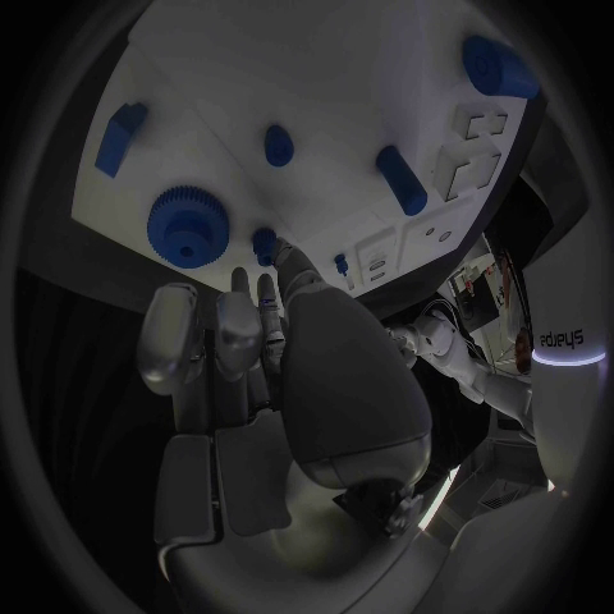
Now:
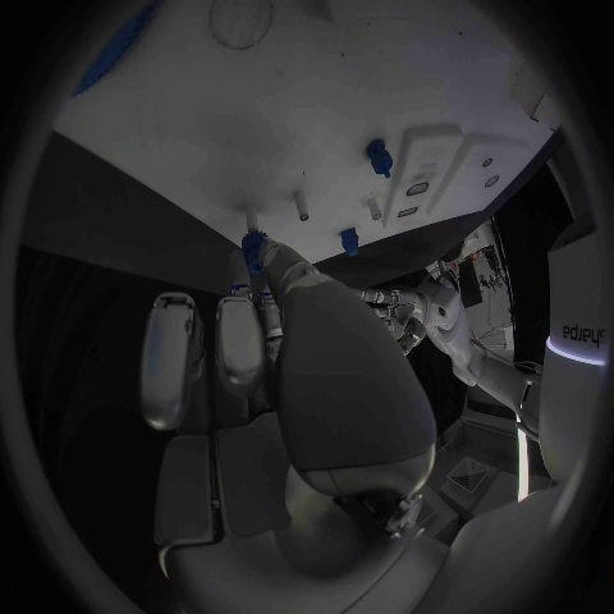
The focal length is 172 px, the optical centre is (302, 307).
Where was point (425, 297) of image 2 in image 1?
[416, 330]
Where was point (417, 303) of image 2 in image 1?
[409, 336]
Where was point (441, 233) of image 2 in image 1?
[425, 273]
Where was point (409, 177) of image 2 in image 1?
[367, 262]
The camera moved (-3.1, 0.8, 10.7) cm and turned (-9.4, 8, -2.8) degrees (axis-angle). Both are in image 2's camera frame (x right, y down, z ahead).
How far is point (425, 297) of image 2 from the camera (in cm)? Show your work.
Same point in image 1: (416, 330)
Lens distortion: too large to triangulate
Estimated depth ≈ 30.3 cm
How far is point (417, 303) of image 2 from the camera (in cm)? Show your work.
Same point in image 1: (409, 336)
Lens distortion: too large to triangulate
Estimated depth ≈ 29.9 cm
